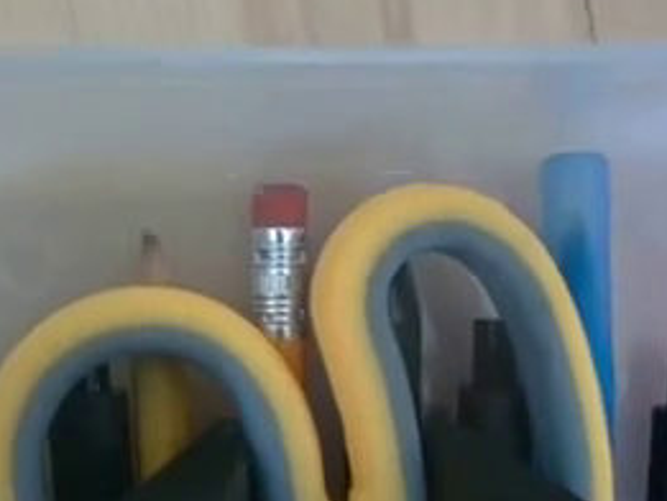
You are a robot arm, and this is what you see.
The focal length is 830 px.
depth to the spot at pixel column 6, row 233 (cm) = 10.9
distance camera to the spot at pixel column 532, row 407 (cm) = 10.9
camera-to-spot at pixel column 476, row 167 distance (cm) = 12.2
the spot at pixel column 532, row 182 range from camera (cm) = 12.5
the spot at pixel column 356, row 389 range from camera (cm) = 10.1
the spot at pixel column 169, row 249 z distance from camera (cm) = 11.3
